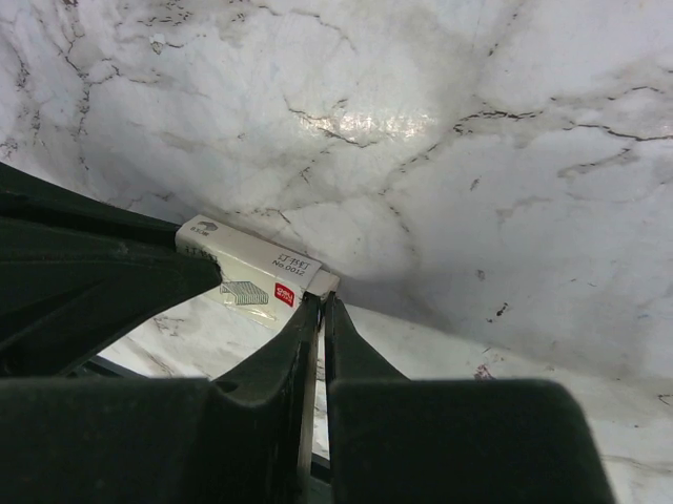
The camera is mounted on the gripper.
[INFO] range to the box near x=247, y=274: 0.153 m
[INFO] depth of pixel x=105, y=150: 0.172 m
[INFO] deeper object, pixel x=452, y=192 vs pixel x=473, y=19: pixel x=452, y=192
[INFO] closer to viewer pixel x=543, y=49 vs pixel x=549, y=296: pixel x=543, y=49
